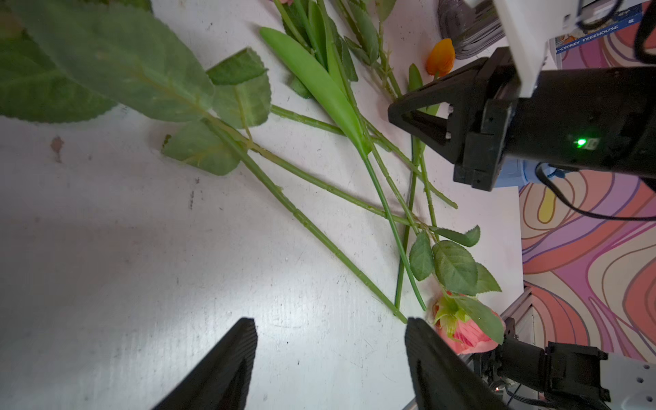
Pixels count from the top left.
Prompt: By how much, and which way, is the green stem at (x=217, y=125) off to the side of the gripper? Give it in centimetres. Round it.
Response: 6 cm to the left

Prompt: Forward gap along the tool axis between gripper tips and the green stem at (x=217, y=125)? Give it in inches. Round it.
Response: 3 in

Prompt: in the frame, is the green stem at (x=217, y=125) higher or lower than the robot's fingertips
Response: higher

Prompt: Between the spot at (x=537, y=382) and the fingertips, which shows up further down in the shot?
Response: the spot at (x=537, y=382)

